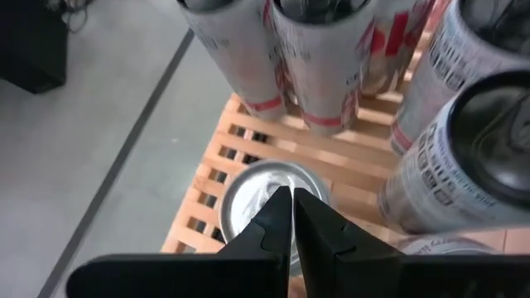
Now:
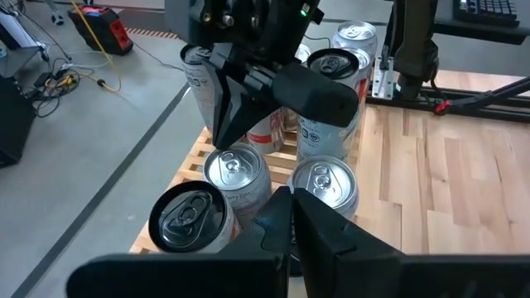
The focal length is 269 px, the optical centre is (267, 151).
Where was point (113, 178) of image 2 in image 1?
[153, 99]
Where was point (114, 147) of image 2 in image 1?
[149, 65]
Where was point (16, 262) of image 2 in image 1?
[87, 178]
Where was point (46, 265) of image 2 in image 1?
[110, 181]
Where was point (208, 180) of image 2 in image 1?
hidden
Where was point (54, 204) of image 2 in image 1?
[105, 125]
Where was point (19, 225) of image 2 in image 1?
[81, 145]
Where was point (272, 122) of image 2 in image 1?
[346, 102]
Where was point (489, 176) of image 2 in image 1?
out of view
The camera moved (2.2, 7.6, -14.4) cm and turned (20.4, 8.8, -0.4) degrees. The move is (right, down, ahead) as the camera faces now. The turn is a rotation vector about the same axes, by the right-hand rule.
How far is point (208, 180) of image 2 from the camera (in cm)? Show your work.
Same point in image 1: hidden, so can't triangulate
Depth by eye ≈ 24.2 cm
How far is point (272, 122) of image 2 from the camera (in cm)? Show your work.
Same point in image 1: (346, 102)
Lens distortion: small
Corrected for the turn = (346, 102) rotated by (-20.4, -8.8, 0.4) degrees = (302, 199)
Disparity in y = 199 - 122 = 77 px
Pixels from centre = 199 - 151 = 48 px
Depth = (focal length × move down - pixels from centre × move ahead) / disparity = (269 × 7.6 - 48 × (-14.4)) / 77 = (2044.4 - (-691.2)) / 77 = 2735.6 / 77 = 35.5 cm
